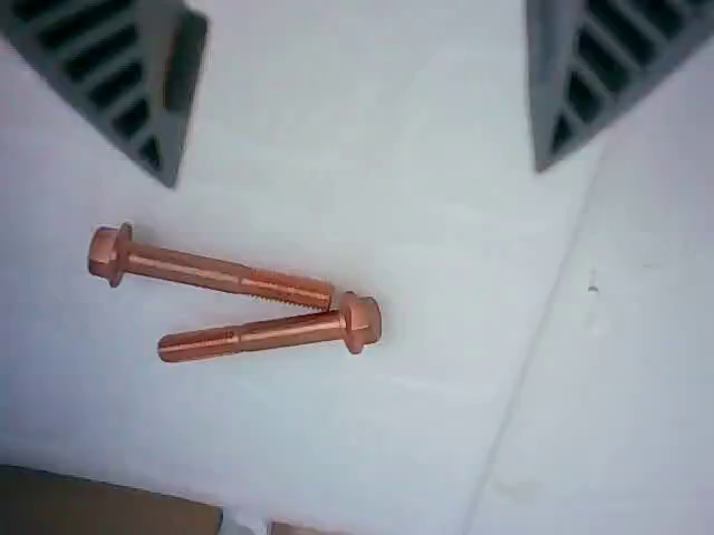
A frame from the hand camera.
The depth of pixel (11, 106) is 15.2 cm.
